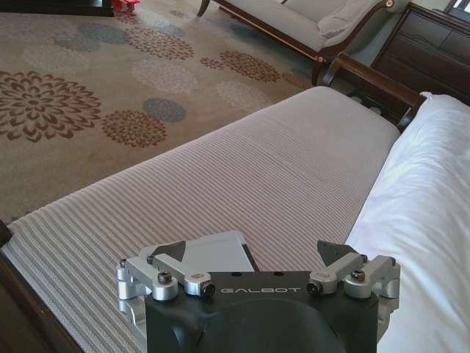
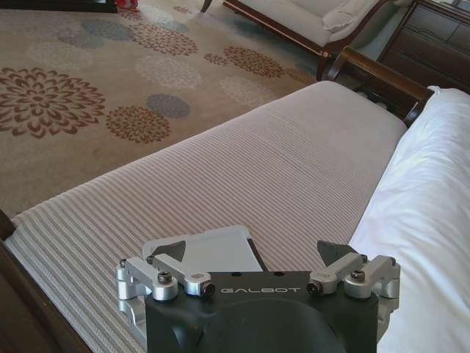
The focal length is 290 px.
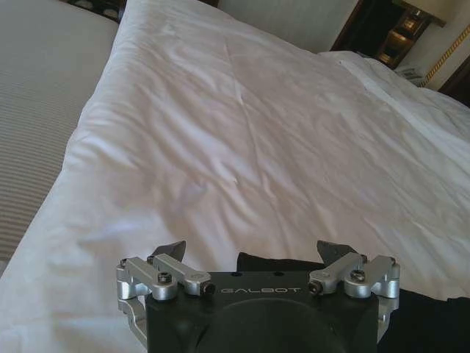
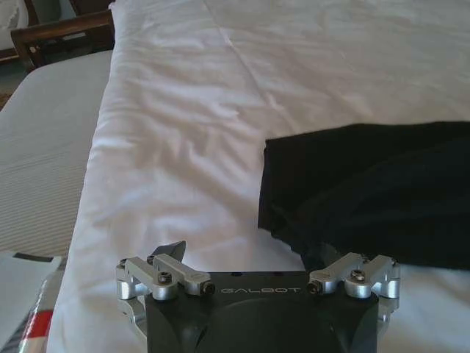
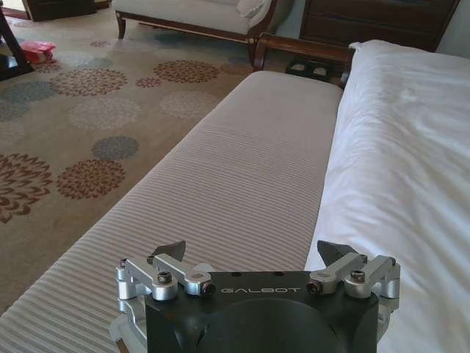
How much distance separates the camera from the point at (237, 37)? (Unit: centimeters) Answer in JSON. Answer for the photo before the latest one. {"answer_cm": 67.2}
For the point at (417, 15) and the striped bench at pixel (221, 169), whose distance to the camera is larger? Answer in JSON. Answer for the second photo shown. {"answer": "point at (417, 15)"}
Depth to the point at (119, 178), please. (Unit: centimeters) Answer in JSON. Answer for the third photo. {"answer_cm": 39.1}
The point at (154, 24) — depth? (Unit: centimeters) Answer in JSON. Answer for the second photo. {"answer_cm": 250.3}
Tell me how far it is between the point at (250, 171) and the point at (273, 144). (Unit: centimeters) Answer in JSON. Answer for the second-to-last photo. {"answer_cm": 4.4}
